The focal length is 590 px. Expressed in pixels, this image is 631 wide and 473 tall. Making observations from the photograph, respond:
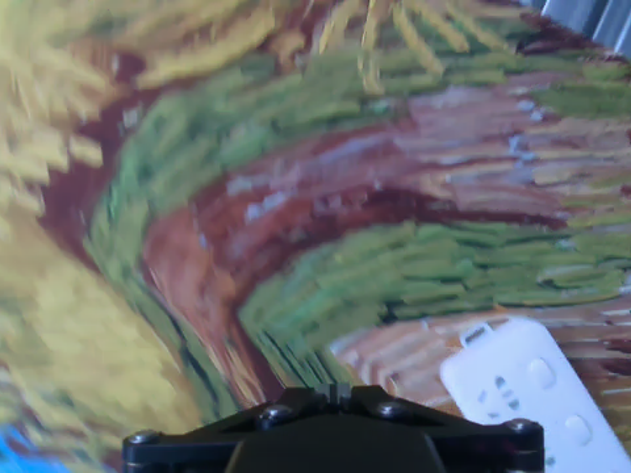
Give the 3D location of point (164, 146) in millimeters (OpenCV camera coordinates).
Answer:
(-102, -61, 411)

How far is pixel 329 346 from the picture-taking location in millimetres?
400

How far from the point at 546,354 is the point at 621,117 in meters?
0.17

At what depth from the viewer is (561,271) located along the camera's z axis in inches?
15.59

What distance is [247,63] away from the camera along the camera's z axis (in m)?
0.41

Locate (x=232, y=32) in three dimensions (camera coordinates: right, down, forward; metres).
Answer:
(-0.057, -0.141, 0.413)

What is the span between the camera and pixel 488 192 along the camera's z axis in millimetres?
401

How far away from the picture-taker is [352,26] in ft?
1.34

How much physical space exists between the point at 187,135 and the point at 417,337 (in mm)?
208

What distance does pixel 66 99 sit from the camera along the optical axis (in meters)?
0.41

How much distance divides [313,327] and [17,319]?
0.20m

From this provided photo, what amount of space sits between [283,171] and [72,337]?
0.18 m

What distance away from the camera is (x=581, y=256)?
396 millimetres

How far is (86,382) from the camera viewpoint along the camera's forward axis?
0.40 m

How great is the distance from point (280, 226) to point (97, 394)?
0.538ft

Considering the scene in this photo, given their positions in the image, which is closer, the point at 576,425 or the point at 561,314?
the point at 576,425

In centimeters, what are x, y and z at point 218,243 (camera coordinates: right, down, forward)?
(-6.5, 0.5, 40.6)

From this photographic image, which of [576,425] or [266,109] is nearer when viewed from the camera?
[576,425]

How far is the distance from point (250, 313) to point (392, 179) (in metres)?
0.13

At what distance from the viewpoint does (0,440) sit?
0.41 m

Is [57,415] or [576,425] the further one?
[57,415]
